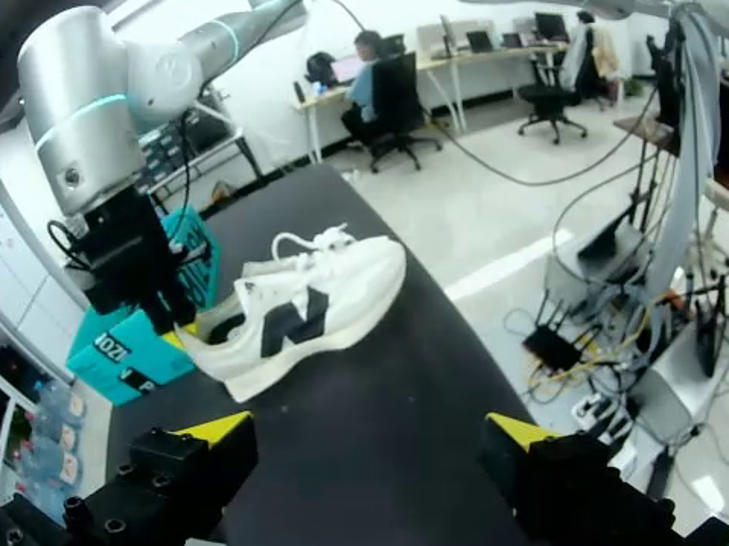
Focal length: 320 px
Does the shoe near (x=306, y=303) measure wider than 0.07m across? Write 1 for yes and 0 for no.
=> 1
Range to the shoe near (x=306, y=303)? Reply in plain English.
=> The camera is 0.344m from the shoe near (x=306, y=303).
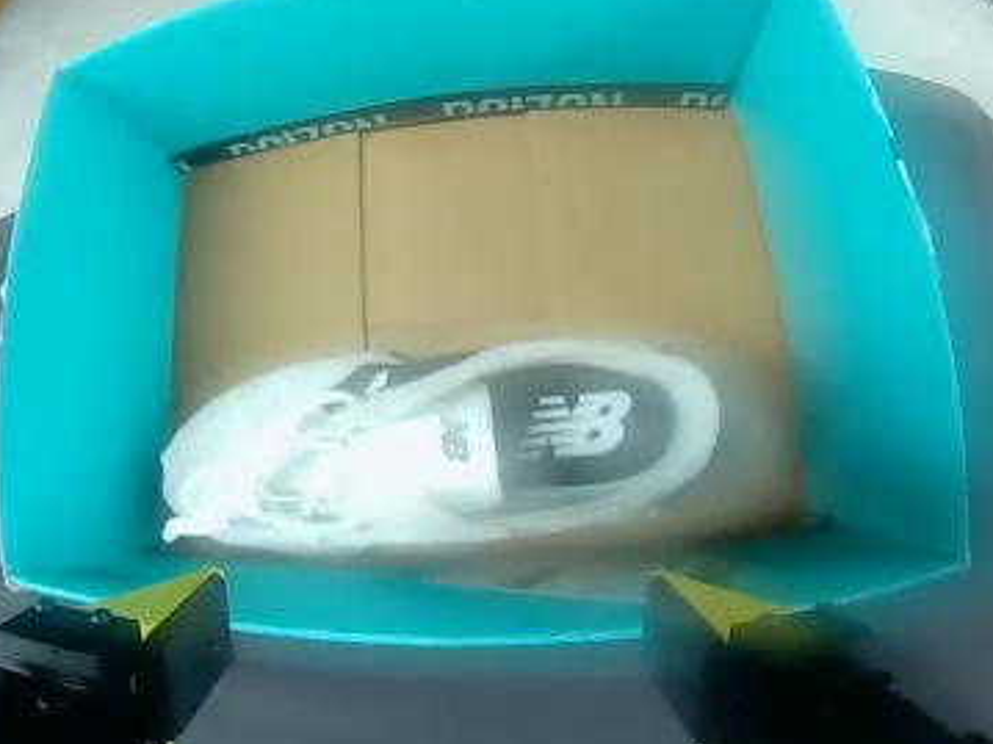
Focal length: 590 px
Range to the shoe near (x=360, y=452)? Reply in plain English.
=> The camera is 0.244m from the shoe near (x=360, y=452).
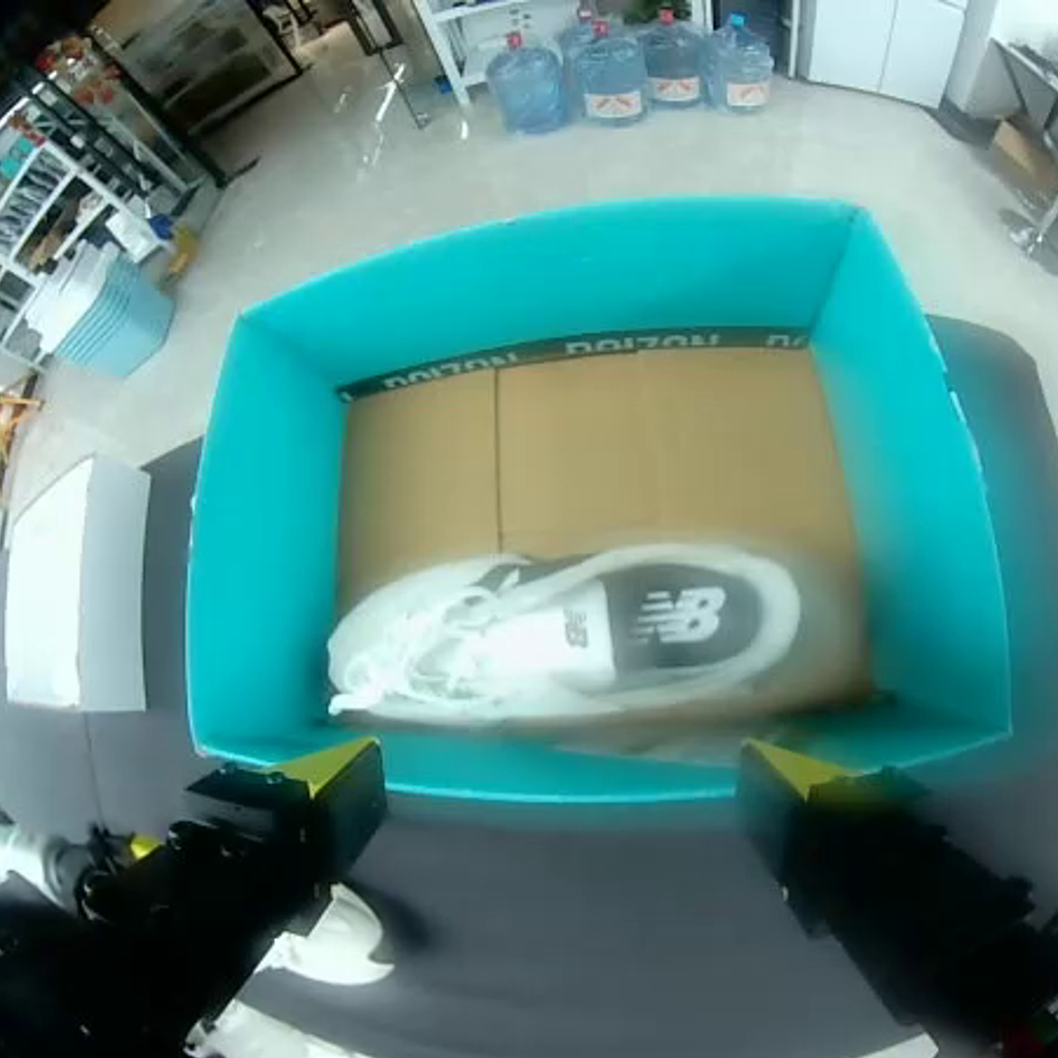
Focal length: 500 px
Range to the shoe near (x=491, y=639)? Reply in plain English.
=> The camera is 0.245m from the shoe near (x=491, y=639).
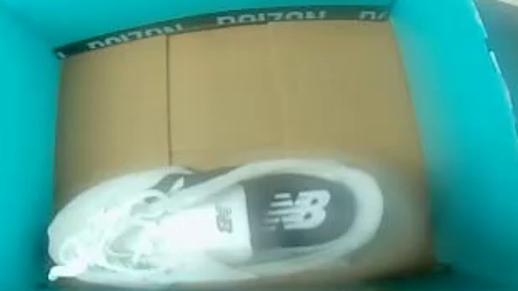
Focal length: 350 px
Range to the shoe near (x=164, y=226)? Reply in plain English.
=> The camera is 0.251m from the shoe near (x=164, y=226).
